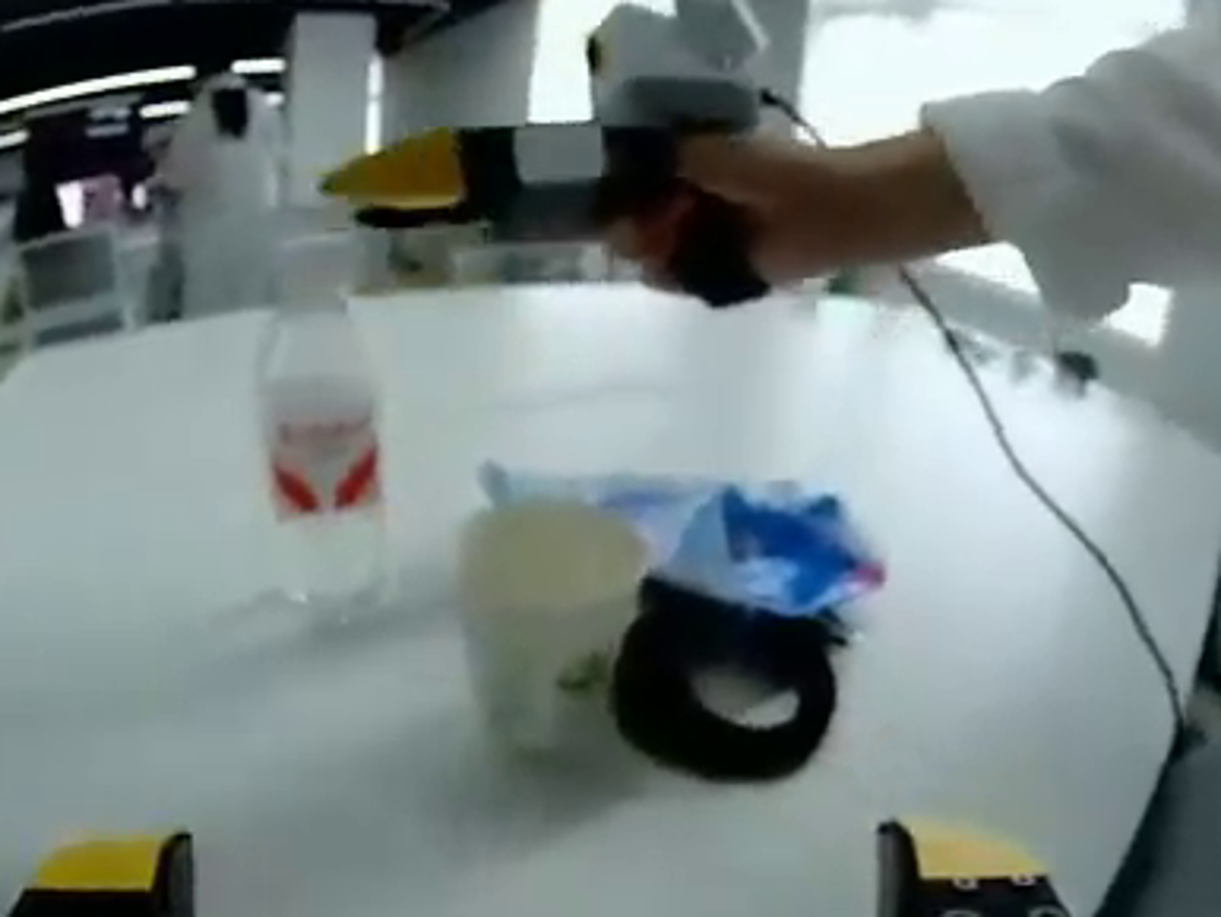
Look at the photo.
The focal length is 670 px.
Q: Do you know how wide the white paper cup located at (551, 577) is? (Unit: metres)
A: roughly 0.054 m
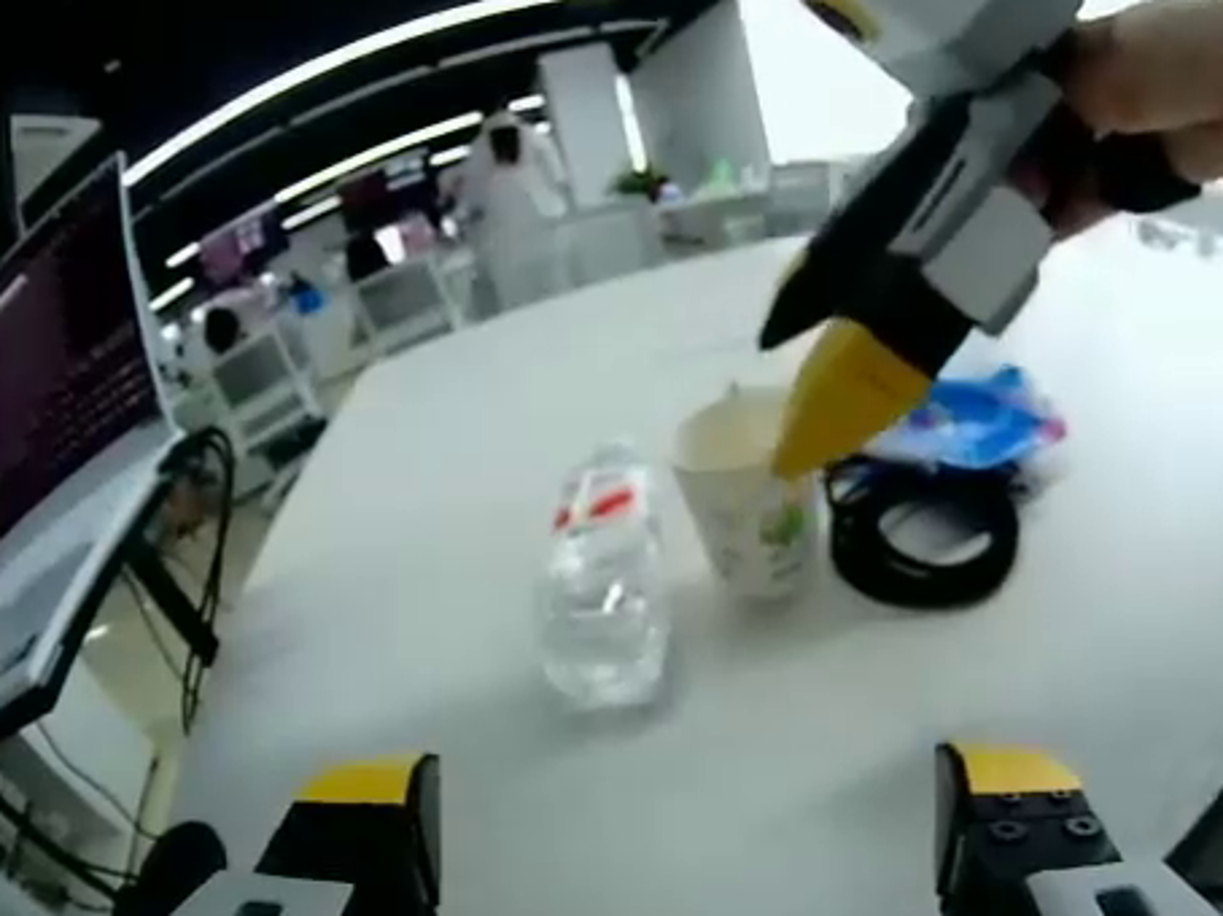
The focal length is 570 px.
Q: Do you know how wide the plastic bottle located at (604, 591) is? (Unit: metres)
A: roughly 0.054 m
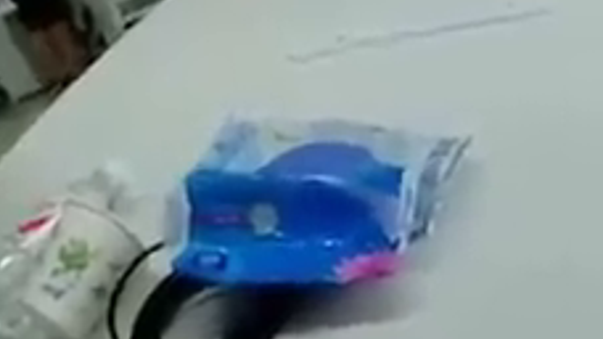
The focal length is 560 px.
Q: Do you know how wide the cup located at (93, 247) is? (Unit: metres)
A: roughly 0.050 m
